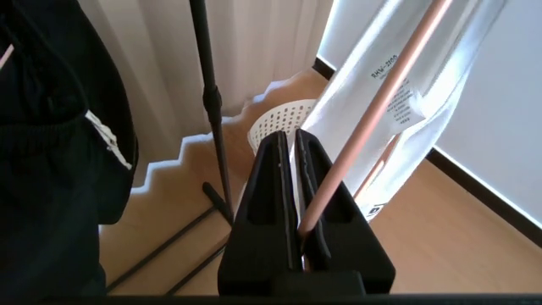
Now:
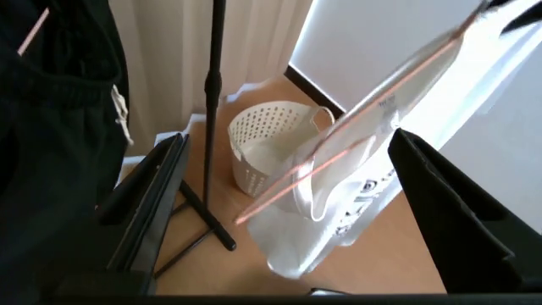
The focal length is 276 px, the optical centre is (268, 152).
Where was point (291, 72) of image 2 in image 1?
[320, 64]
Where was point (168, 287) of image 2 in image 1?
[196, 292]
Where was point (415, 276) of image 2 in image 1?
[462, 289]
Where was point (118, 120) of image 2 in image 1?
[109, 148]
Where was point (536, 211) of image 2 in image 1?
out of view
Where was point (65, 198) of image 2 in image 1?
[35, 246]
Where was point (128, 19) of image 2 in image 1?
[140, 31]
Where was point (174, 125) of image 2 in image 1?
[199, 129]
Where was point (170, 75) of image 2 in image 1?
[190, 81]
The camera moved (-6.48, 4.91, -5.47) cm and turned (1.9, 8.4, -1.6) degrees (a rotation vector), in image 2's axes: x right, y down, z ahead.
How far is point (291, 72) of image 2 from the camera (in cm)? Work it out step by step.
In image 1: (320, 64)
Lens distortion: small
Corrected for the turn = (320, 64) rotated by (-1.9, -8.4, 1.6) degrees = (281, 76)
Shift in x = 281 - 291 = -10 px
Pixels from centre = 281 - 268 = 13 px
Depth = (focal length · move right - pixels from centre · move ahead) / shift = (276 · (-6.48) - 13 · (-5.47)) / (-10) = (-1788.48 - (-71.11)) / (-10) = -1717.37 / (-10) = 171.7 cm
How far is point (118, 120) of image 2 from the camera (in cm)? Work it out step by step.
In image 1: (109, 148)
Lens distortion: small
Corrected for the turn = (109, 148) rotated by (-1.9, -8.4, 1.6) degrees = (50, 152)
Shift in x = 50 - 118 = -68 px
Pixels from centre = 50 - 268 = -218 px
Depth = (focal length · move right - pixels from centre · move ahead) / shift = (276 · (-6.48) - (-218) · (-5.47)) / (-68) = (-1788.48 - 1192.46) / (-68) = -2980.94 / (-68) = 43.8 cm
